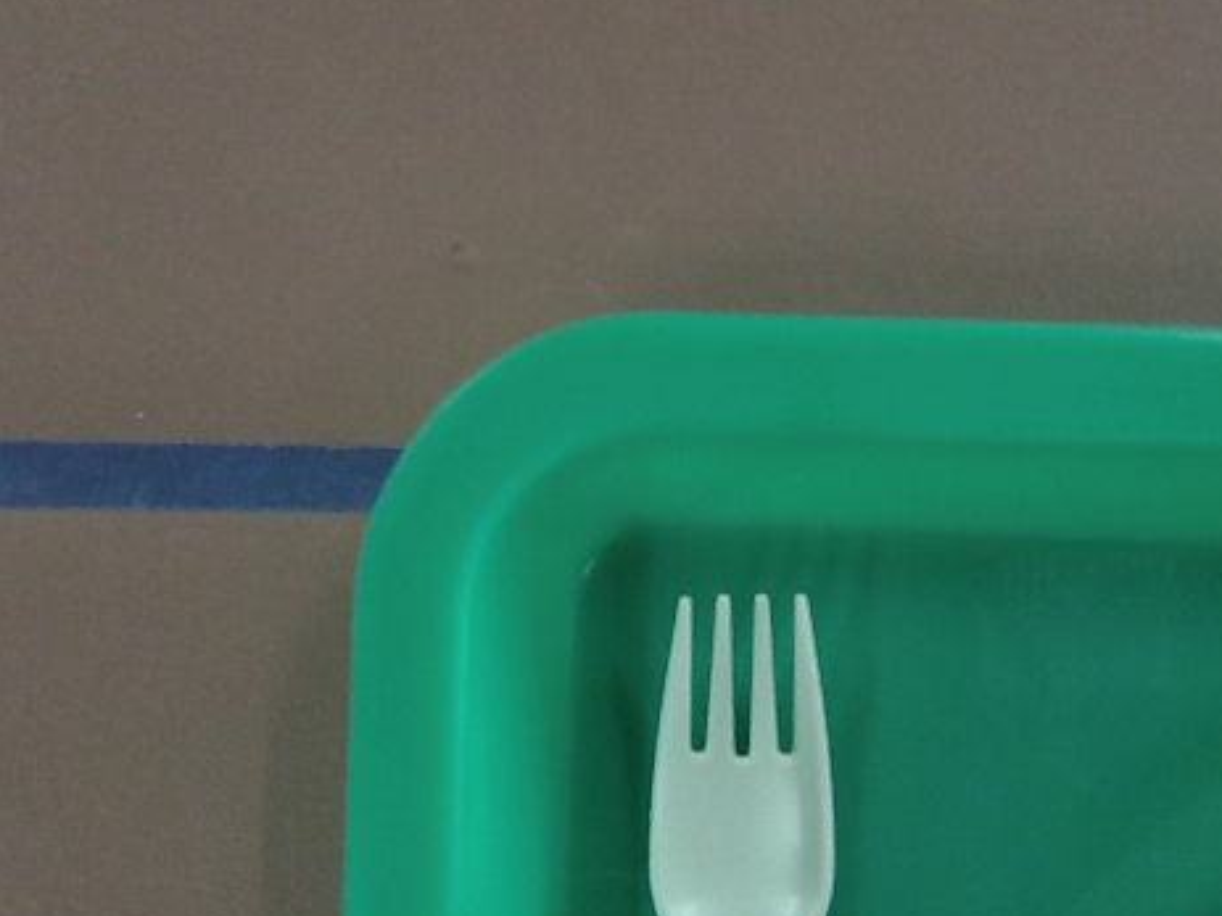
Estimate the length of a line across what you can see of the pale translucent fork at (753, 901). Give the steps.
Physical size: about 2.3 cm
Endpoints: (655, 901), (830, 901)
Size in pixels = 830 - 655 = 175 px
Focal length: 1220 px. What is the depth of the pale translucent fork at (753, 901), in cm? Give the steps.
Depth = focal length * physical size / size in pixels = 1220 * 2.3 / 175 = 16.0 cm
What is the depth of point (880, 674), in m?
0.176
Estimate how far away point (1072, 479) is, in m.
0.163
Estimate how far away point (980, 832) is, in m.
0.176
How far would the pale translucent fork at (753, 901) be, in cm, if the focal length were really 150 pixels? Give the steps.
Depth = focal length * physical size / size in pixels = 150 * 2.3 / 175 = 2.0 cm
